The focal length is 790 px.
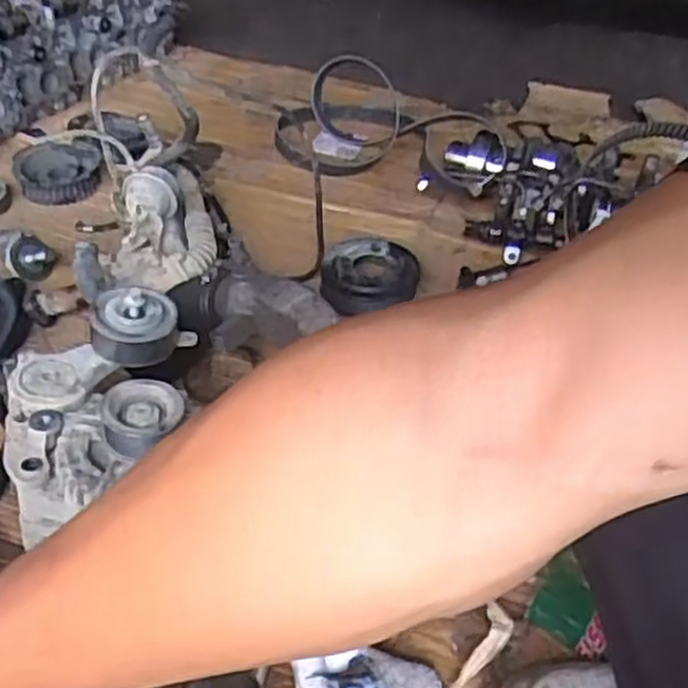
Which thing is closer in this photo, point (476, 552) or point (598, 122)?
point (476, 552)

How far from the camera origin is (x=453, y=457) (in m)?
0.207

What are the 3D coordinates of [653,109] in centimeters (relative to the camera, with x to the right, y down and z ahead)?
(48.6, -36.8, 123.9)

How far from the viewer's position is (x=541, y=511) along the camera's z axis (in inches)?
7.98

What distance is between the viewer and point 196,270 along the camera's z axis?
86.2 cm

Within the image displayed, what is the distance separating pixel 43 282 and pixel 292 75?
60.8cm

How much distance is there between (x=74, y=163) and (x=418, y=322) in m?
0.976

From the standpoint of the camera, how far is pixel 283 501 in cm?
22.0

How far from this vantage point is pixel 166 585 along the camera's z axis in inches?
9.31

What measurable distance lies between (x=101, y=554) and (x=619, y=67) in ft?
4.600

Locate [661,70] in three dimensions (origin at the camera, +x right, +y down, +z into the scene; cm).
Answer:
(56.3, -48.5, 140.2)

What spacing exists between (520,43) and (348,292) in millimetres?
763

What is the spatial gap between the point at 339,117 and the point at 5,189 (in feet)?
1.663

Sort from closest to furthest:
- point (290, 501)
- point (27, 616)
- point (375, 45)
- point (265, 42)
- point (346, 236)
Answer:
1. point (290, 501)
2. point (27, 616)
3. point (346, 236)
4. point (265, 42)
5. point (375, 45)

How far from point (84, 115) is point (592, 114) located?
2.650 feet

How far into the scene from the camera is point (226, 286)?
2.494 ft

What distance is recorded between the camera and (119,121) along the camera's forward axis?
119.0 centimetres

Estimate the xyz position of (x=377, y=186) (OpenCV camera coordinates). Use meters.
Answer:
(0.047, -0.220, 1.106)

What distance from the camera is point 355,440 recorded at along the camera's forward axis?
21.3 centimetres

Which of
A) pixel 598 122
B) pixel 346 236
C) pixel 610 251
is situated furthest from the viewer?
pixel 598 122

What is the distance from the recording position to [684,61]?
141.5 cm

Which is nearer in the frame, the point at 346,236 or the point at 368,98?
the point at 346,236

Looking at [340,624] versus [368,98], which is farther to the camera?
[368,98]
